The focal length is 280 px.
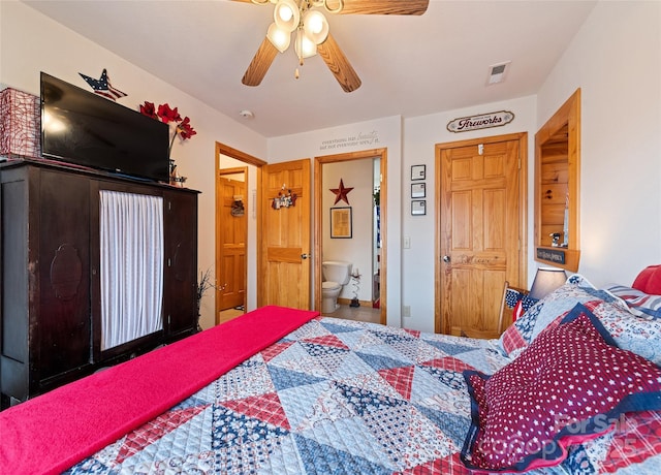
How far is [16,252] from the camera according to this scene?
4.52 feet

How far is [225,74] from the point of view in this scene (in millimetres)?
2330

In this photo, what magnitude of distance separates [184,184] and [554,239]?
331 cm

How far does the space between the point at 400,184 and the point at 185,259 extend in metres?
2.29

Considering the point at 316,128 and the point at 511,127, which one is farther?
the point at 316,128

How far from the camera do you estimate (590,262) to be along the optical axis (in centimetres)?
166

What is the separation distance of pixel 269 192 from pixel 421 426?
3.39m

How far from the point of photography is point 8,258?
4.61ft

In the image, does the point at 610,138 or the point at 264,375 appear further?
the point at 610,138

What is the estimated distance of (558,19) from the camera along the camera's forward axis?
1727mm

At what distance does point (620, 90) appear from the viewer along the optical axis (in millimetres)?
1381

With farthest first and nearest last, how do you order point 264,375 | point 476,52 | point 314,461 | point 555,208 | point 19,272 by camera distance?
1. point 555,208
2. point 476,52
3. point 19,272
4. point 264,375
5. point 314,461

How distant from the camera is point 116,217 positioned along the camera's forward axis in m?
1.71

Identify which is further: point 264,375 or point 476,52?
point 476,52

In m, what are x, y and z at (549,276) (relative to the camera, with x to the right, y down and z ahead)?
(1.24, 0.22, 1.56)

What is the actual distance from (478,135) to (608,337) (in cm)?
268

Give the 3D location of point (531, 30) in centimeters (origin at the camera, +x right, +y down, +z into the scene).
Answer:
(133, -137, 183)

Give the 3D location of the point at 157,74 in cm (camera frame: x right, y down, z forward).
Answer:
(-147, -138, 234)

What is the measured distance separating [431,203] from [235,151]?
7.66 ft

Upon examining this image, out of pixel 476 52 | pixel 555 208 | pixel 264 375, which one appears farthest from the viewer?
pixel 555 208

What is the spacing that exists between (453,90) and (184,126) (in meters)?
2.53

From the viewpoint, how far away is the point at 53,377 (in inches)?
55.6

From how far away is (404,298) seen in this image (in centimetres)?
319
